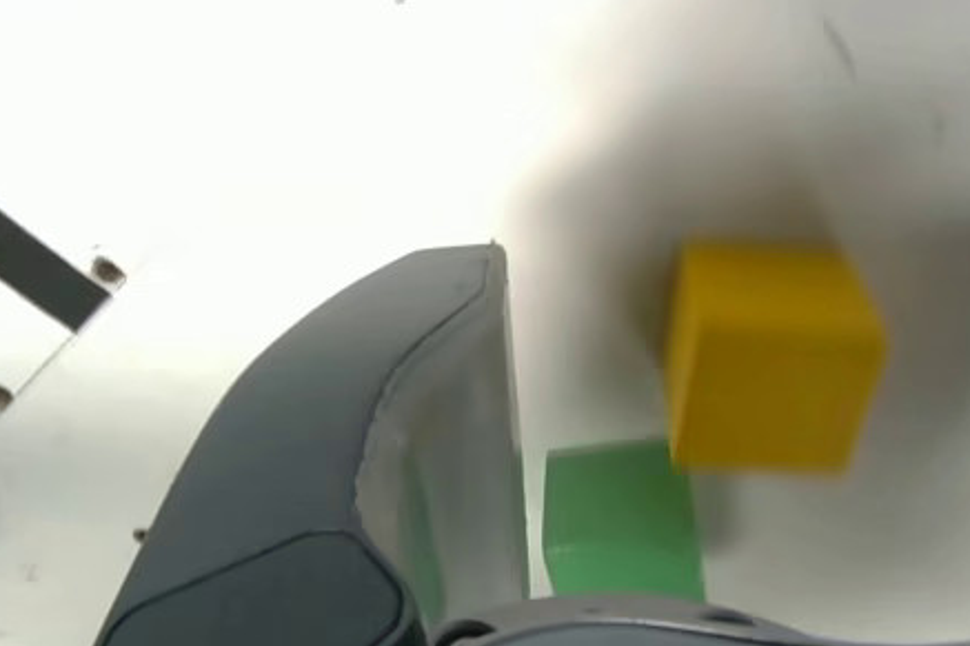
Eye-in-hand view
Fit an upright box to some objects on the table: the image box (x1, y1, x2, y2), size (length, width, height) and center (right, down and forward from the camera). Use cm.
1. yellow cube: [666, 242, 886, 473]; [4.2, 3.9, 4.1]; [6.5, 0.6, 20.6] cm

